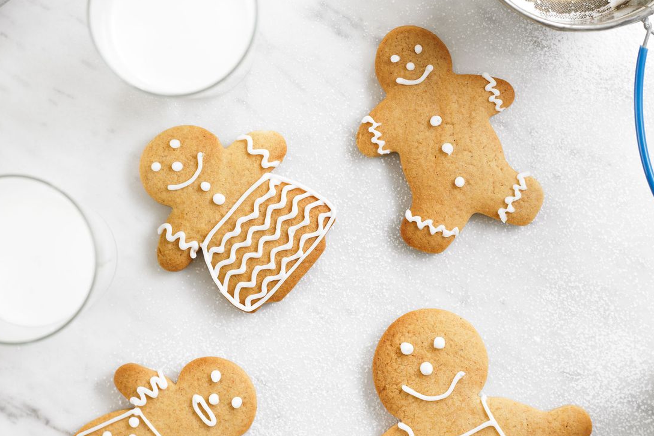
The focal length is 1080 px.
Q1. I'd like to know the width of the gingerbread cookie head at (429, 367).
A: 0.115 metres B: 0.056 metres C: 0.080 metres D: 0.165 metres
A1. B: 0.056 metres

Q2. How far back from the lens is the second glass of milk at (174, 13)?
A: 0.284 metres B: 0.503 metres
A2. B: 0.503 metres

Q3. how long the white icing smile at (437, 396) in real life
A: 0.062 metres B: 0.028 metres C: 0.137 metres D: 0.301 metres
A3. B: 0.028 metres

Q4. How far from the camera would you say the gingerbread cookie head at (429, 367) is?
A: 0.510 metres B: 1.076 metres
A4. A: 0.510 metres

